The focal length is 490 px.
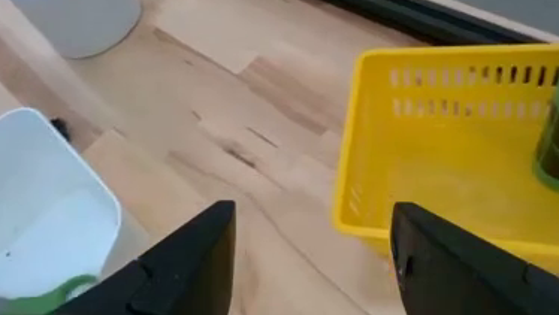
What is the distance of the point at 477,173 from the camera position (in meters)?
0.283

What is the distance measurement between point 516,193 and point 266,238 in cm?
14.4

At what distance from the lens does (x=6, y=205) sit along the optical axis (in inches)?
12.82

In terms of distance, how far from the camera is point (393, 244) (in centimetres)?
10.3

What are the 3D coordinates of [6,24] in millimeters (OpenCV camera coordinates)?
(-291, -142, 504)

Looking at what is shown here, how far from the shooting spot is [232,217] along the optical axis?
0.102 m

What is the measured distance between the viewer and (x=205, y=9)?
1.410 ft

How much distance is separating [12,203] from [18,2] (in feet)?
0.572

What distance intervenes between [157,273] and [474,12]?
1.074 ft

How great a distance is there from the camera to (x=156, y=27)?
1.425 feet

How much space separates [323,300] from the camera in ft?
0.885

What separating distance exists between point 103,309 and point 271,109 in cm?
29.5

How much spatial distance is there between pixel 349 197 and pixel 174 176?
145 mm

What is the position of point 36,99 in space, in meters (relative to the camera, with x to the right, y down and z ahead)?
(-0.217, -0.052, 0.426)

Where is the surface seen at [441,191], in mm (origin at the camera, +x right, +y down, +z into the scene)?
(94, 20, 283)

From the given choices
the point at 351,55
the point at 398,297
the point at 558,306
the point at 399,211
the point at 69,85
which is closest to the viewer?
the point at 558,306

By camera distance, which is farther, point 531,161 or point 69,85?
point 69,85

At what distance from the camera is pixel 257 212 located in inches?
12.16

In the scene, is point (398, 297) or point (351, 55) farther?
point (351, 55)

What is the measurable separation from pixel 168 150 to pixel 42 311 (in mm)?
132

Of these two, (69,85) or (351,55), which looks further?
(69,85)

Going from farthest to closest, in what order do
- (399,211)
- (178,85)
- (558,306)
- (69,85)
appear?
(69,85) > (178,85) > (399,211) > (558,306)

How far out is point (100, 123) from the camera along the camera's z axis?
0.388 meters
